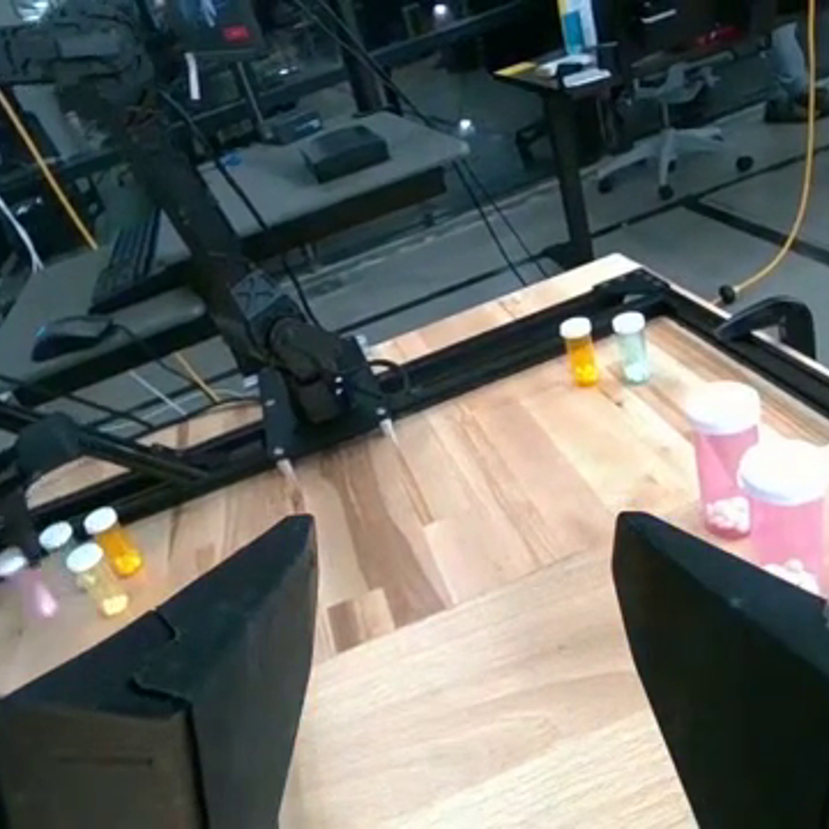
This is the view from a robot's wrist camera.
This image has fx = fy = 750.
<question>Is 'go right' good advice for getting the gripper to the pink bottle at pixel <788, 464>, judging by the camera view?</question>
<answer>yes</answer>
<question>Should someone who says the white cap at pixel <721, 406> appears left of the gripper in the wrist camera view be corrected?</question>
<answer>yes</answer>
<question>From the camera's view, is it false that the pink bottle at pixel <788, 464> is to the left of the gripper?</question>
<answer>yes</answer>
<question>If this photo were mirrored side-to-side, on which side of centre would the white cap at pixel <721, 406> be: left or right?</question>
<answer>left</answer>
